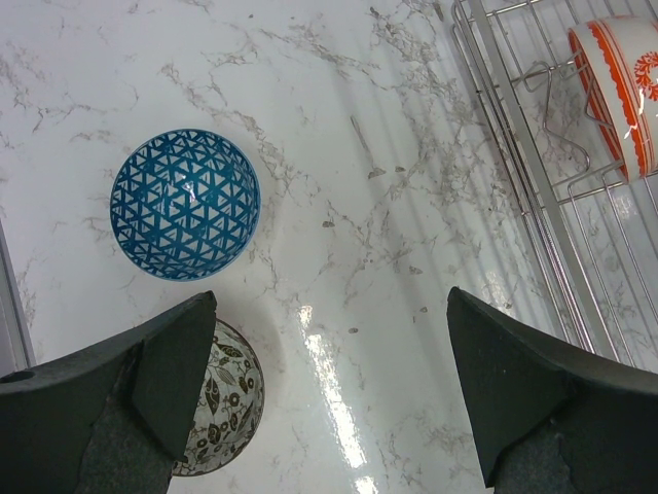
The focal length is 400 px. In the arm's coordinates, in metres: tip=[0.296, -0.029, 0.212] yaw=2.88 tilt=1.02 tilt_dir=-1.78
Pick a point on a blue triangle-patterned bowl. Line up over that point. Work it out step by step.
Blue triangle-patterned bowl: pixel (185, 203)
Where the gripper would land: (354, 300)
Error right in the image ≈ -0.146 m
Error up in the image ≈ 0.085 m
Image right, in the arm's axes = (cos(yaw), sin(yaw)) = (cos(2.88), sin(2.88)) = (-0.966, 0.259)
Image up, in the arm's axes = (-sin(yaw), cos(yaw)) = (-0.259, -0.966)
Move = error right × image right + error up × image up = -0.146 × (-0.966, 0.259) + 0.085 × (-0.259, -0.966) = (0.119, -0.120) m
Goal = tip + move = (0.296, -0.029) + (0.119, -0.120) = (0.415, -0.149) m
Length of the move = √(0.119² + (-0.120)²) = 0.169 m
Lined up before moving (within 0.02 m)? 0.169 ≥ 0.02, so no
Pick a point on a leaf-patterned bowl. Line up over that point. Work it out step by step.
Leaf-patterned bowl: pixel (226, 410)
Where the gripper would land: (354, 300)
Error right in the image ≈ -0.105 m
Error up in the image ≈ -0.089 m
Image right, in the arm's axes = (cos(yaw), sin(yaw)) = (cos(2.88), sin(2.88)) = (-0.966, 0.259)
Image up, in the arm's axes = (-sin(yaw), cos(yaw)) = (-0.259, -0.966)
Move = error right × image right + error up × image up = -0.105 × (-0.966, 0.259) + (-0.089) × (-0.259, -0.966) = (0.124, 0.059) m
Goal = tip + move = (0.296, -0.029) + (0.124, 0.059) = (0.420, 0.030) m
Length of the move = √(0.124² + 0.059²) = 0.137 m
Lined up before moving (within 0.02 m)? 0.137 ≥ 0.02, so no
